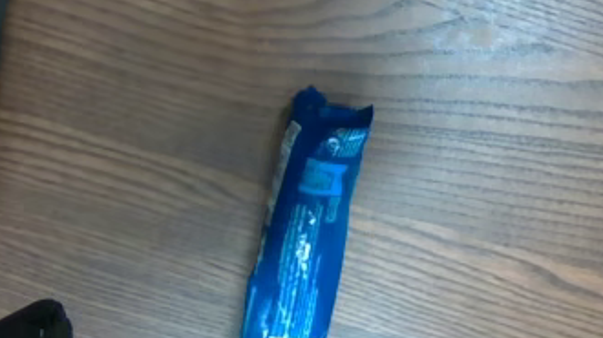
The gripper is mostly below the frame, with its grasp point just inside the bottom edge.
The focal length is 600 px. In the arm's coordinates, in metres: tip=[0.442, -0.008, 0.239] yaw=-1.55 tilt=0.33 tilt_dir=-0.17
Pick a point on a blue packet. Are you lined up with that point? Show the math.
Blue packet: at (295, 278)
Spot straight below the gripper: (349, 140)
Error right in the image ≈ -0.029 m
Error up in the image ≈ -0.073 m
Image right, in the arm's axes = (cos(yaw), sin(yaw)) = (cos(-1.55), sin(-1.55)) = (0.021, -1.000)
Image up, in the arm's axes = (-sin(yaw), cos(yaw)) = (1.000, 0.021)
Move = error right × image right + error up × image up = -0.029 × (0.021, -1.000) + (-0.073) × (1.000, 0.021) = (-0.074, 0.027) m
New position = tip + move = (0.442, -0.008) + (-0.074, 0.027) = (0.368, 0.019) m
Length of the move = √((-0.074)² + 0.027²) = 0.079 m
Lined up (within 0.02 m)? 0.079 ≥ 0.02, so no
